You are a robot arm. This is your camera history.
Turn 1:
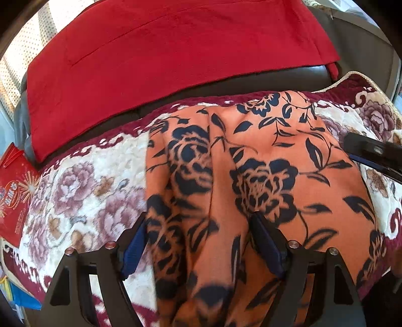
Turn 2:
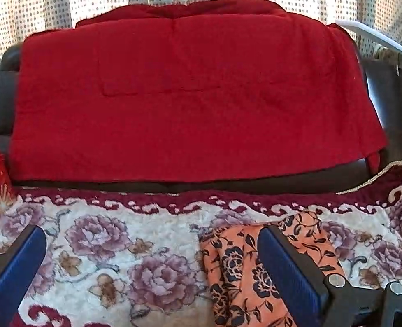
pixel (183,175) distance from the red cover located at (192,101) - 0.218m.
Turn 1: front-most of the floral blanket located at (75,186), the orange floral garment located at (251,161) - The orange floral garment.
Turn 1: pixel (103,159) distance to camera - 0.286m.
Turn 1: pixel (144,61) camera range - 0.329m.
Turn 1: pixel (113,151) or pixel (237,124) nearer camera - Pixel (237,124).
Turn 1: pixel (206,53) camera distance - 0.331m.
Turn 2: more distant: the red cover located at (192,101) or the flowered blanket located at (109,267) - The red cover.
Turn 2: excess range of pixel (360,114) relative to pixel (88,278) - 0.304m.
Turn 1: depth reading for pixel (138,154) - 0.264m.
